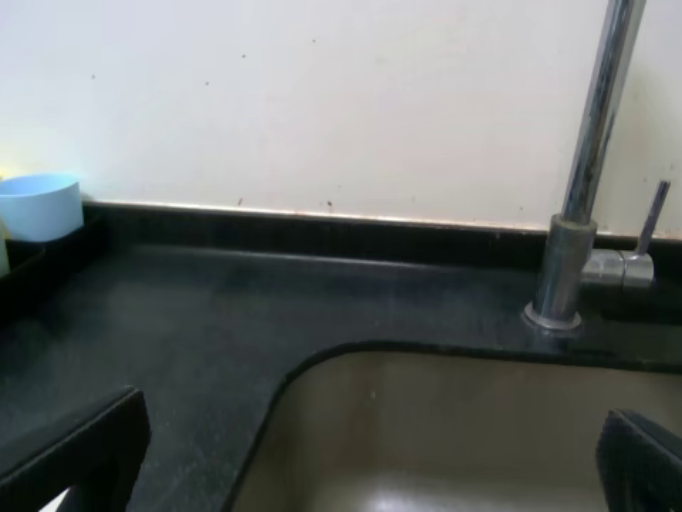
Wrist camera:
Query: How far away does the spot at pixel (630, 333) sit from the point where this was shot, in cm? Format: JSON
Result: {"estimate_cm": 38}
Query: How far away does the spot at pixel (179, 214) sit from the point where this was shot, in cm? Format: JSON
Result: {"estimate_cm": 51}
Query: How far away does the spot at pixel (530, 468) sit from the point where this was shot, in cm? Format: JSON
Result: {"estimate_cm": 32}
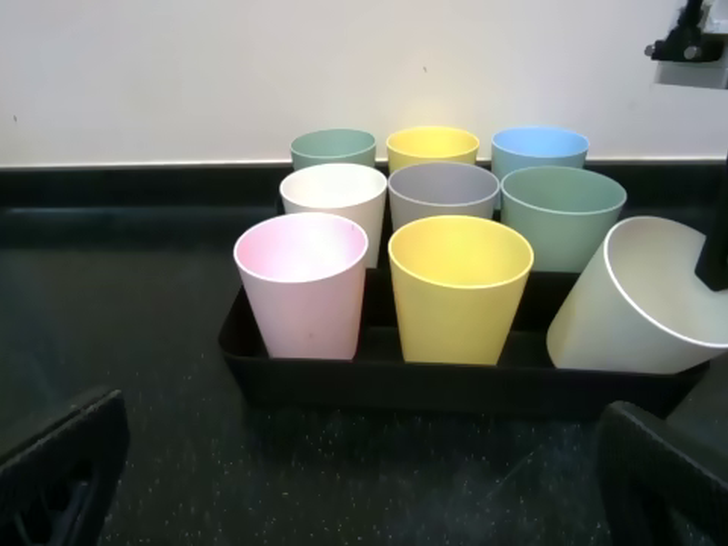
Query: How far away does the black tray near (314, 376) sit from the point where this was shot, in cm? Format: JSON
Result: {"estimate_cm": 27}
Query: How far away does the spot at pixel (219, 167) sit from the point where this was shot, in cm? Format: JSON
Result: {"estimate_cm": 50}
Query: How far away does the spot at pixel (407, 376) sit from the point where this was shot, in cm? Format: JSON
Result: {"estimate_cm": 26}
